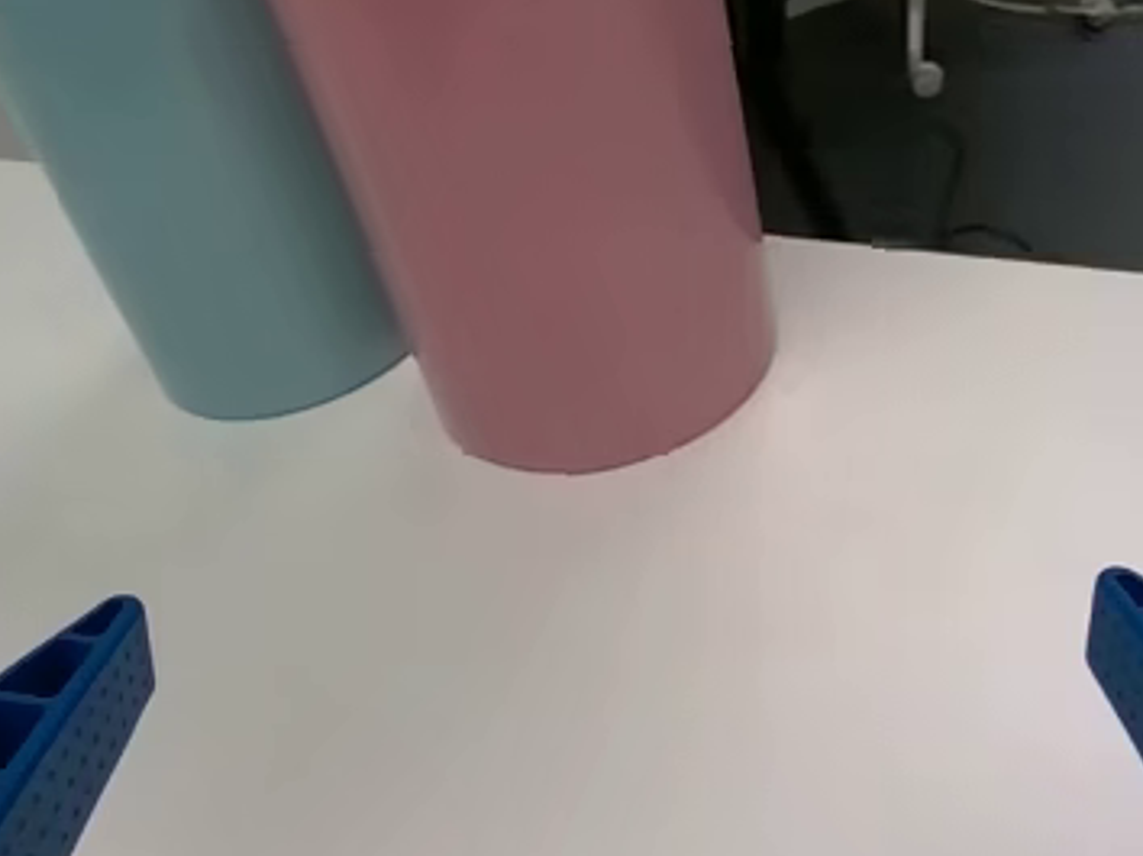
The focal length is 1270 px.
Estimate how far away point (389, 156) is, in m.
0.420
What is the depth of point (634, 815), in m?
0.362
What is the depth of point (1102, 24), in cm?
248.4
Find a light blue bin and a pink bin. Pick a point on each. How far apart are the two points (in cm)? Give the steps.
Light blue bin: pixel (124, 27), depth ≈ 45.9 cm
Pink bin: pixel (527, 69), depth ≈ 39.2 cm
Gap in the image plane ≈ 15.4 cm
Depth gap = 45.9 - 39.2 = 6.7 cm
Straight-line distance = √(gap in the image plane² + depth gap²) = √(15.4² + 6.7²) = 16.8 cm
